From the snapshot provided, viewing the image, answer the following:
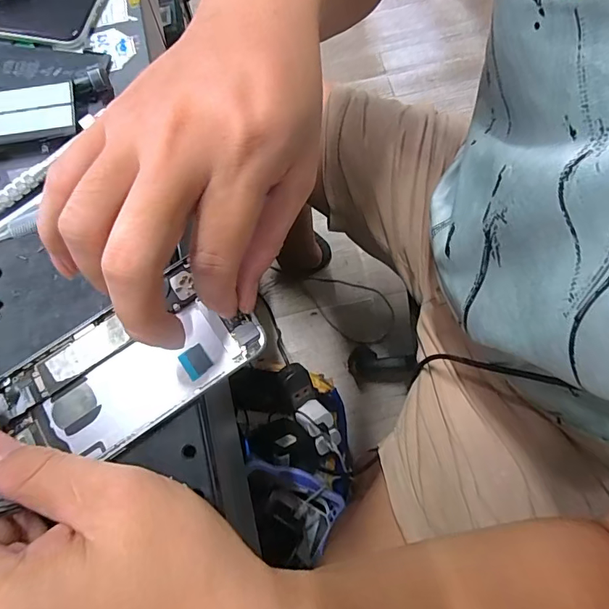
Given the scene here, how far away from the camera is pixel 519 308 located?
320 mm

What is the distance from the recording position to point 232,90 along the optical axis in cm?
14.6

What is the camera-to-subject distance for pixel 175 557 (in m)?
0.16

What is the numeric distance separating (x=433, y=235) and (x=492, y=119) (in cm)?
11.5

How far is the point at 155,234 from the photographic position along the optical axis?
5.63 inches

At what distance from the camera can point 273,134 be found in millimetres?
150

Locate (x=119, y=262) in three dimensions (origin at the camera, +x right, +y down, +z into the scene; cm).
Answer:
(-6.3, -1.5, 14.0)

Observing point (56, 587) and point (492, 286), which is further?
point (492, 286)

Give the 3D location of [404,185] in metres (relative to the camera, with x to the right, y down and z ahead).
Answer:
(0.114, -0.142, 0.505)

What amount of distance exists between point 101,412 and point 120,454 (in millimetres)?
23

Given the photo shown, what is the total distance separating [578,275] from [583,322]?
2.9 cm

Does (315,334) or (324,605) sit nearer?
(324,605)

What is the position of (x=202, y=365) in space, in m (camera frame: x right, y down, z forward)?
(-0.053, 0.030, 0.219)

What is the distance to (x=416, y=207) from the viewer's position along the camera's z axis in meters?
0.51

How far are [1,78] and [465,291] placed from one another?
0.40 metres

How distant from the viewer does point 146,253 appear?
14.2 centimetres

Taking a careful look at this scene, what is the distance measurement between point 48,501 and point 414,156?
1.541 ft

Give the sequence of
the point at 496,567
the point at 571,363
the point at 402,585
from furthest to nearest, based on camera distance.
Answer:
the point at 571,363, the point at 496,567, the point at 402,585

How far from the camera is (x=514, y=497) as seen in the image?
0.41 meters

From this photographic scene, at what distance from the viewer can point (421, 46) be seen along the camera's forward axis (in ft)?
3.74

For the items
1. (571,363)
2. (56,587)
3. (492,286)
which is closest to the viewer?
(56,587)

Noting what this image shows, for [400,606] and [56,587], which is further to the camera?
[400,606]

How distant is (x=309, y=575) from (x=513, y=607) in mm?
97
